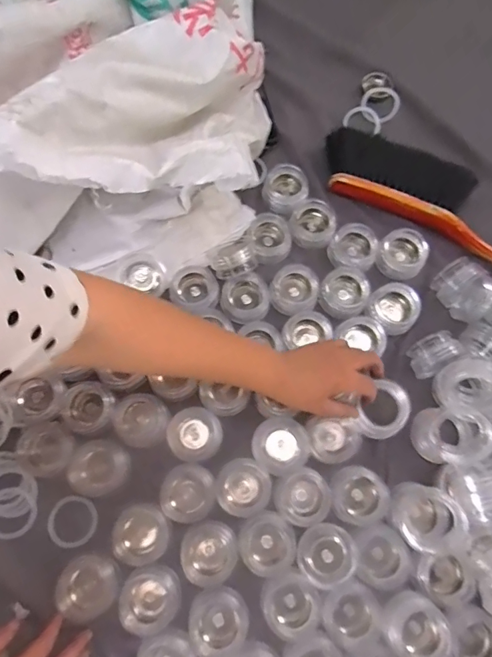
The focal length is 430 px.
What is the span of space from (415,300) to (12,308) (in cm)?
46.6

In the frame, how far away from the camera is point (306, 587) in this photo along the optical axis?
47.3cm

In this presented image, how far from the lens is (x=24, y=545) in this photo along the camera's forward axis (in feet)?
1.630

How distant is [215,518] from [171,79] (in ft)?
1.610

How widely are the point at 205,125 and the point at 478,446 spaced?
49.4 cm

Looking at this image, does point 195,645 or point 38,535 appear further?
point 38,535

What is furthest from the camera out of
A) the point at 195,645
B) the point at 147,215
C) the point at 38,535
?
the point at 147,215

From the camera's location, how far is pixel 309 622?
45.9 cm

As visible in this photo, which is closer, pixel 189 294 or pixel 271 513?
pixel 271 513

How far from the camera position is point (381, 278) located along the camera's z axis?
23.87 inches

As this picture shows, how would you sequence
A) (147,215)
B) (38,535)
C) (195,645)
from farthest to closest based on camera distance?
(147,215)
(38,535)
(195,645)

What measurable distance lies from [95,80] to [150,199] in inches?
7.71

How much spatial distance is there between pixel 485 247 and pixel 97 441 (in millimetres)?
554

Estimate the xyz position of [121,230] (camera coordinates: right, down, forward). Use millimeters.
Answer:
(-167, -132, 582)

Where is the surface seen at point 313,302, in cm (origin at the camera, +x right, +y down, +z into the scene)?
(9.0, -3.4, 57.3)

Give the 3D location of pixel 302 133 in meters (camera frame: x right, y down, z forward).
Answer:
(0.088, -0.303, 0.674)

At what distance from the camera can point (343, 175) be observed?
1.935 feet

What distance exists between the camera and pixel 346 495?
0.505 meters

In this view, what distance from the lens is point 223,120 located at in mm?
535

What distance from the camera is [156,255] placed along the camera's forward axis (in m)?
0.586

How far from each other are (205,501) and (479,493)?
0.954ft

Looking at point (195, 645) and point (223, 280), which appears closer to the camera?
point (195, 645)

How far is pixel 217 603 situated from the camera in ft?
1.572
